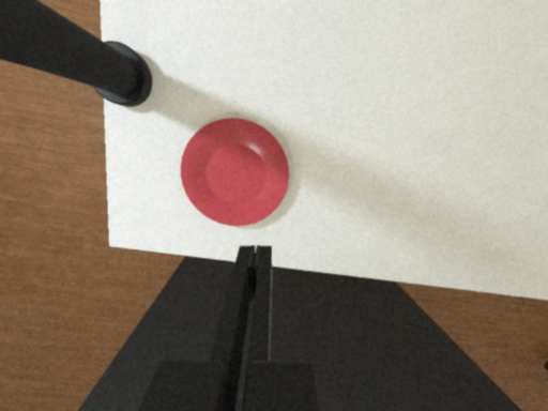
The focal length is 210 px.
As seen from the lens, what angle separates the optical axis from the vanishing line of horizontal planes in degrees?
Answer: 74
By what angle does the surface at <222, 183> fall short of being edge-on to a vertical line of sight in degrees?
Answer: 90
